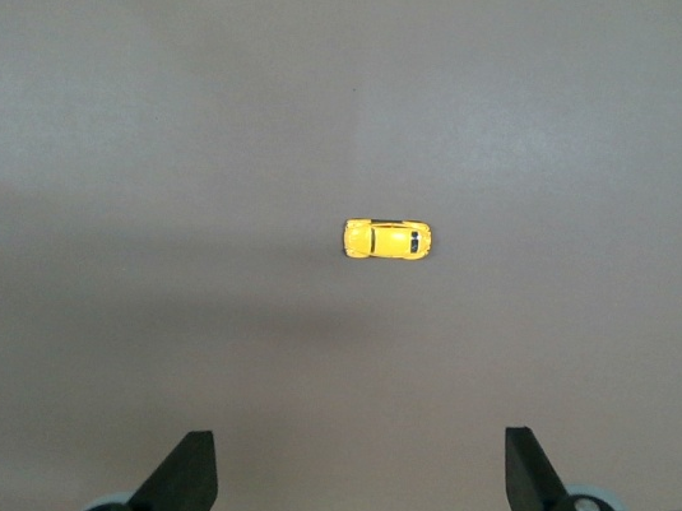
lateral and vertical TCP move to the car: 0.7cm to the right and 3.4cm up
remaining stroke from the fingertips to the car: 42.2cm
